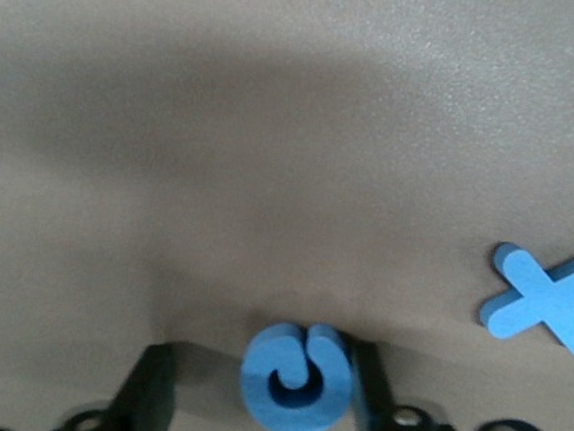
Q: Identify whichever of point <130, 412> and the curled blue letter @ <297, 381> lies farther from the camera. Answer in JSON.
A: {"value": "curled blue letter @ <297, 381>"}
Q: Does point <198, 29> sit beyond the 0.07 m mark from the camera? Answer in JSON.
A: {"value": true}
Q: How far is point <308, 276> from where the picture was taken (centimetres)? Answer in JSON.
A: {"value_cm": 15.0}
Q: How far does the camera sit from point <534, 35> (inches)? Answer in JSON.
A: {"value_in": 5.2}
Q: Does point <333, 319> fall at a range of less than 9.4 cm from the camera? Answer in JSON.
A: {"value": false}
